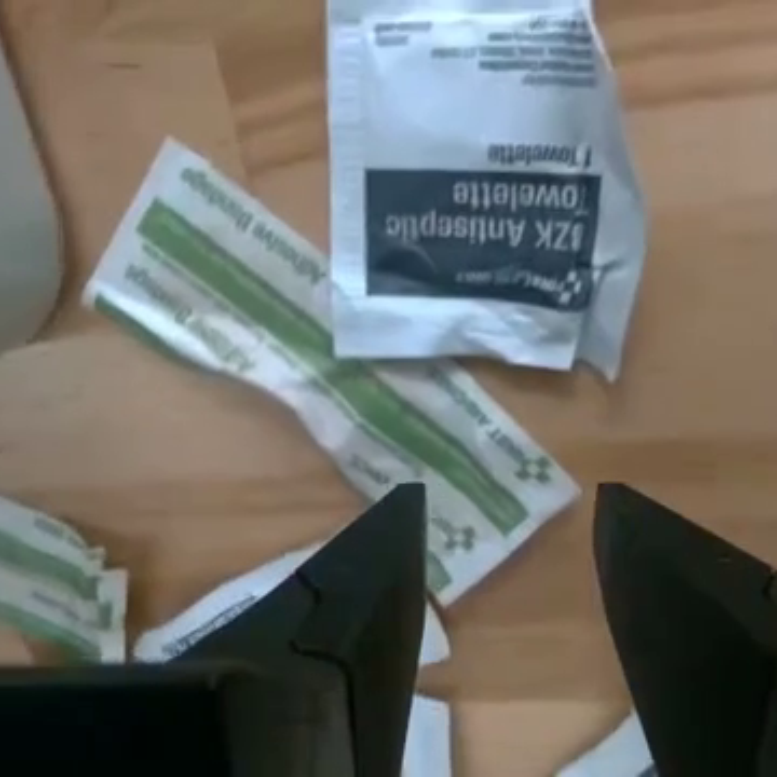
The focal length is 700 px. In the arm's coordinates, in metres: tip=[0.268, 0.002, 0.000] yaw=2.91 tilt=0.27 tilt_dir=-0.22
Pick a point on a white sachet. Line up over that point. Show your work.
White sachet: pixel (486, 195)
Going straight down, the gripper lands at: (536, 472)
Offset right in the image ≈ -0.010 m
Offset up in the image ≈ 0.045 m
Image right, in the arm's axes = (cos(yaw), sin(yaw)) = (cos(2.91), sin(2.91)) = (-0.973, 0.230)
Image up, in the arm's axes = (-sin(yaw), cos(yaw)) = (-0.230, -0.973)
Move = offset right · image right + offset up · image up = -0.010 · (-0.973, 0.230) + 0.045 · (-0.230, -0.973) = (-0.001, -0.046) m
Goal = tip + move = (0.268, 0.002) + (-0.001, -0.046) = (0.267, -0.044) m
Length of the move = √((-0.001)² + (-0.046)²) = 0.046 m
Already lined up (within 0.02 m)? 0.046 ≥ 0.02, so no
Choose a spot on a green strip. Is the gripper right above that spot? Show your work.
Green strip: pixel (370, 398)
Going straight down, the gripper lands at: (536, 472)
Offset right in the image ≈ -0.029 m
Offset up in the image ≈ 0.011 m
Image right, in the arm's axes = (cos(yaw), sin(yaw)) = (cos(2.91), sin(2.91)) = (-0.973, 0.230)
Image up, in the arm's axes = (-sin(yaw), cos(yaw)) = (-0.230, -0.973)
Move = offset right · image right + offset up · image up = -0.029 · (-0.973, 0.230) + 0.011 · (-0.230, -0.973) = (0.026, -0.017) m
Goal = tip + move = (0.268, 0.002) + (0.026, -0.017) = (0.294, -0.015) m
Length of the move = √(0.026² + (-0.017)²) = 0.031 m
Lined up (within 0.02 m)? 0.031 ≥ 0.02, so no
